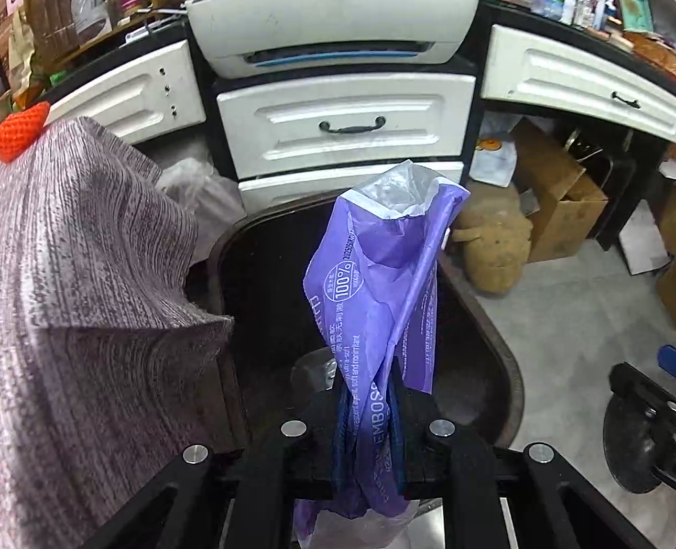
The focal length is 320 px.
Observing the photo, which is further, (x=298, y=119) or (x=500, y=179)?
(x=500, y=179)

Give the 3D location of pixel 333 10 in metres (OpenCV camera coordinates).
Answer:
(-0.017, -0.348, 0.319)

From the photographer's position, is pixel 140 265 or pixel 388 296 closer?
pixel 388 296

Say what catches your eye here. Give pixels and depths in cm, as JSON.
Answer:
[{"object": "brown trash bin", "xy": [493, 353], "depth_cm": 21.7}, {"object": "white printer", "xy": [331, 23], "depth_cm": 33.7}, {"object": "crumpled purple wrapper", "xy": [383, 300], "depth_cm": 10.7}]

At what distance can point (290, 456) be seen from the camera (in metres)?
0.068

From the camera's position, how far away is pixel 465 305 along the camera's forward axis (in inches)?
9.63

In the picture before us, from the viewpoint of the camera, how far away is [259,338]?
0.371 metres

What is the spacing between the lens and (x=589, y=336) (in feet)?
2.444

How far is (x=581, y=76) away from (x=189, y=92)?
71.3cm

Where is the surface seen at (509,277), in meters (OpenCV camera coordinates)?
(0.458, 0.007, 0.780)

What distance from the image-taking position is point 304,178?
56.9 cm

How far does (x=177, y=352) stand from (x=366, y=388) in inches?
4.77

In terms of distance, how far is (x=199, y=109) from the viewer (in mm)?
435

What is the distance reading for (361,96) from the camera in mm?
465

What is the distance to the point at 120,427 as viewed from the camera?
0.092 meters

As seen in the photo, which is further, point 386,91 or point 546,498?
point 386,91

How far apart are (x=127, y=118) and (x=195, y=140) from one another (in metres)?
0.140

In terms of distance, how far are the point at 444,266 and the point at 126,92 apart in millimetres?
537
